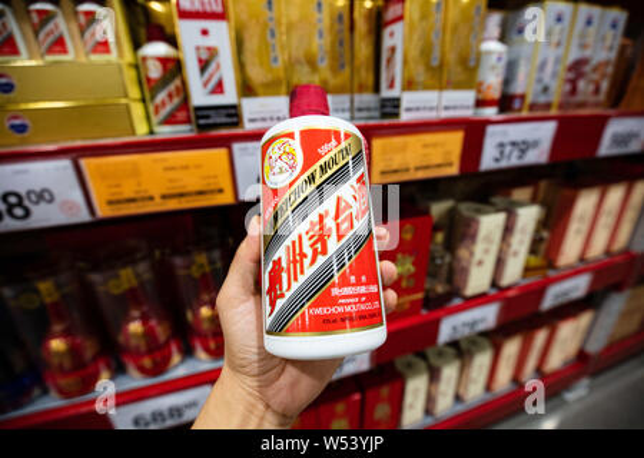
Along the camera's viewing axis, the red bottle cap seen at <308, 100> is 26 cm out.
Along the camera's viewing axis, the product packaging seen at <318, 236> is 25 cm out.
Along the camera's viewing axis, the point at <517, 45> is 39 cm out.
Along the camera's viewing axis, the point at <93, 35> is 28 cm out.
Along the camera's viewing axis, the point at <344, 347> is 24 cm out.
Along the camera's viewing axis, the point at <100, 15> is 28 cm out.
